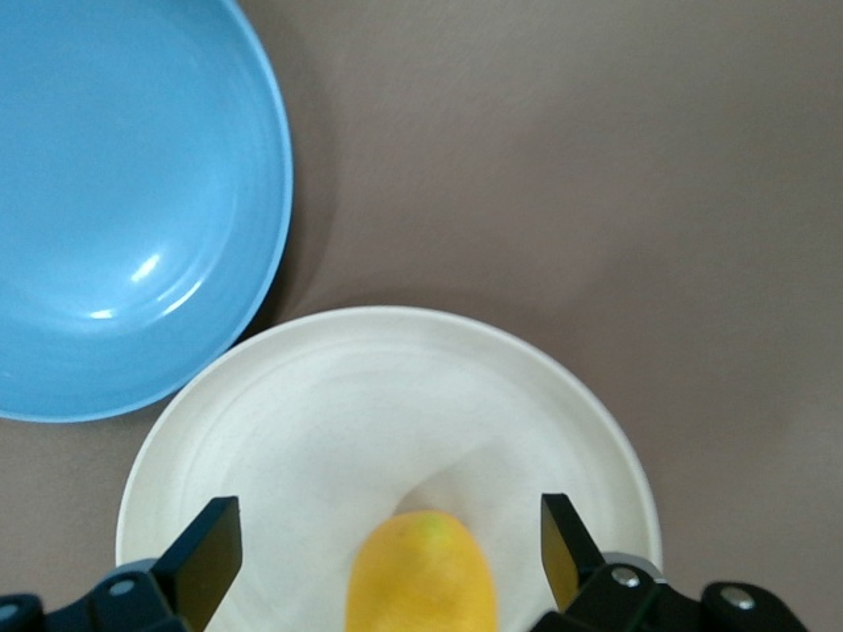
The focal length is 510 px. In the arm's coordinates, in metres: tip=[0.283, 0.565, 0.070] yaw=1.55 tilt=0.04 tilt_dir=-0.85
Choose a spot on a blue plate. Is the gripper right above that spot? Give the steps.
Blue plate: at (148, 157)
Where the gripper would land: (403, 427)
Gap right in the picture ≈ -0.105 m
Gap up in the picture ≈ 0.120 m
Picture right, in the arm's axes = (cos(yaw), sin(yaw)) = (cos(1.55), sin(1.55)) = (0.021, 1.000)
Picture up, in the arm's axes = (-sin(yaw), cos(yaw)) = (-1.000, 0.021)
Move = gap right * picture right + gap up * picture up = -0.105 * (0.021, 1.000) + 0.120 * (-1.000, 0.021) = (-0.122, -0.102) m
New position = tip + move = (0.283, 0.565) + (-0.122, -0.102) = (0.161, 0.463) m
Distance to move = sqrt((-0.122)^2 + (-0.102)^2) = 0.159 m
Lined up (within 0.02 m)? 0.159 >= 0.02, so no
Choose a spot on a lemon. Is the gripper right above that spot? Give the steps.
Lemon: at (419, 572)
Where the gripper would land: (403, 427)
Gap right in the picture ≈ 0.008 m
Gap up in the picture ≈ -0.047 m
Picture right, in the arm's axes = (cos(yaw), sin(yaw)) = (cos(1.55), sin(1.55)) = (0.021, 1.000)
Picture up, in the arm's axes = (-sin(yaw), cos(yaw)) = (-1.000, 0.021)
Move = gap right * picture right + gap up * picture up = 0.008 * (0.021, 1.000) + (-0.047) * (-1.000, 0.021) = (0.047, 0.007) m
New position = tip + move = (0.283, 0.565) + (0.047, 0.007) = (0.330, 0.572) m
Distance to move = sqrt(0.047^2 + 0.007^2) = 0.048 m
Lined up (within 0.02 m)? 0.048 >= 0.02, so no
